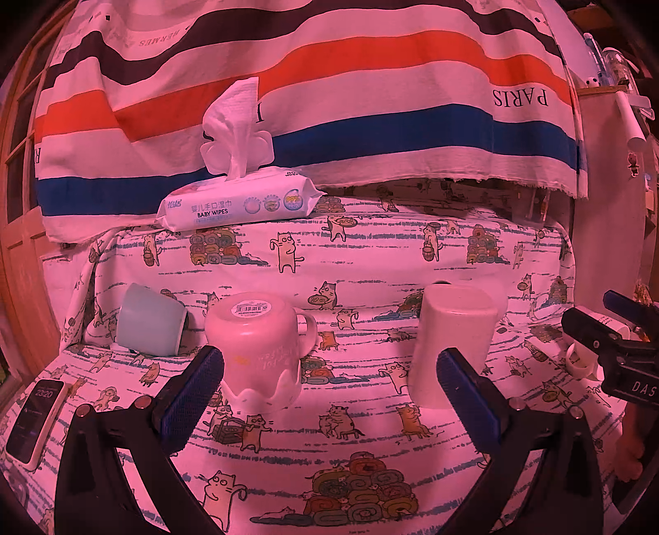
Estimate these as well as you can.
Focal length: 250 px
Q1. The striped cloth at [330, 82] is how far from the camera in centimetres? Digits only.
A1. 29.5

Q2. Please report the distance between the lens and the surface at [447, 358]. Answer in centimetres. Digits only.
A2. 9.8

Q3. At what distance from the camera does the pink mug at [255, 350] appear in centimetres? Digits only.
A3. 18.0

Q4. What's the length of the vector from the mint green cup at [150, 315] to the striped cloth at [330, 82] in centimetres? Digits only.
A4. 40.6

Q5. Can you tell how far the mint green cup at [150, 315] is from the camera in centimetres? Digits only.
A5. 26.1

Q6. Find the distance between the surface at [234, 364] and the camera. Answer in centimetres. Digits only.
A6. 18.2

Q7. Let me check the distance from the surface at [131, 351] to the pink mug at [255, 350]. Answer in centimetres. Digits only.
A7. 24.5

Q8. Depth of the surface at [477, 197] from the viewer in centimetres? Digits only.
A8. 48.4

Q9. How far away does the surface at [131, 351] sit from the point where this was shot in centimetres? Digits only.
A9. 26.5

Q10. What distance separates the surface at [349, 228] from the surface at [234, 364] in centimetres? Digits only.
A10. 21.4

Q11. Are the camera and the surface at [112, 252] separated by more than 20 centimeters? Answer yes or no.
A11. yes

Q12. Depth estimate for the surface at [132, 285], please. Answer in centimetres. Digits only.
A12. 26.9

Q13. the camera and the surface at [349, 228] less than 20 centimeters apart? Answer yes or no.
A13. no

